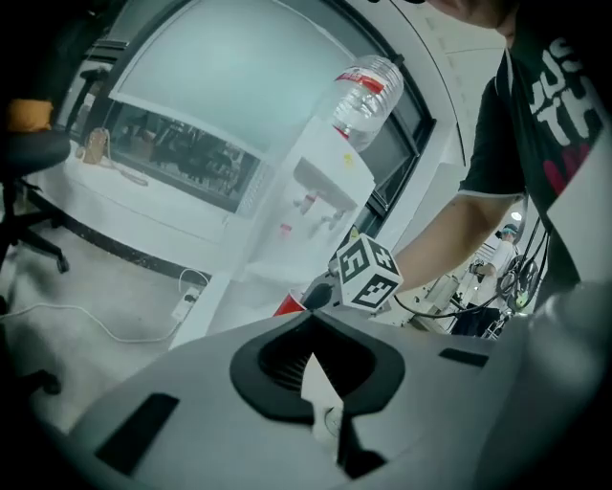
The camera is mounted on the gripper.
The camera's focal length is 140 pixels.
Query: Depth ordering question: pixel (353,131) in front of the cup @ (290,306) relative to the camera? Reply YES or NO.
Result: NO.
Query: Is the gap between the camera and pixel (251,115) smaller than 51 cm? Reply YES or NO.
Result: NO.
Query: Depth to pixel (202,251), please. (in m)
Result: Maybe 0.606 m.
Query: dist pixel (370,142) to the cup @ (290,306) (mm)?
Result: Approximately 571 mm.
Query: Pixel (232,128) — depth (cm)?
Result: Its depth is about 70.1 cm.
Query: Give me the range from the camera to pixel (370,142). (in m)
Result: 0.431 m from the camera.
